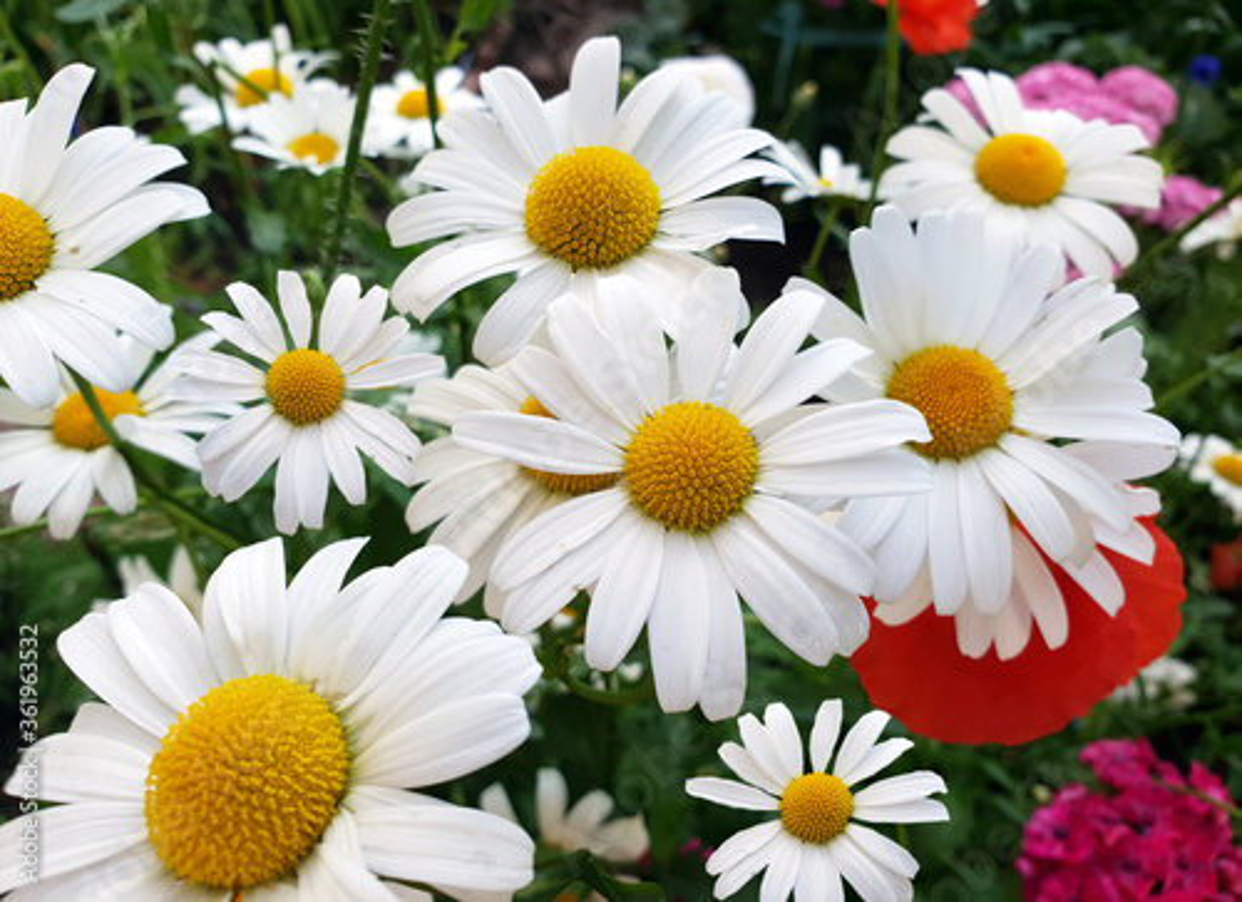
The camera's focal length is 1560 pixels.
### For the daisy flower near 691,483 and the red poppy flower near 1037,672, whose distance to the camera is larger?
The red poppy flower

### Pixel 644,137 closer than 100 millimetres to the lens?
No

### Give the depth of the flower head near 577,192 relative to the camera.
Approximately 23.5 centimetres

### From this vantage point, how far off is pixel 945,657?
Approximately 25.9 centimetres

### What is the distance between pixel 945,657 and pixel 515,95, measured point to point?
Approximately 11.5 centimetres

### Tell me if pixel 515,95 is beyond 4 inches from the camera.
Yes

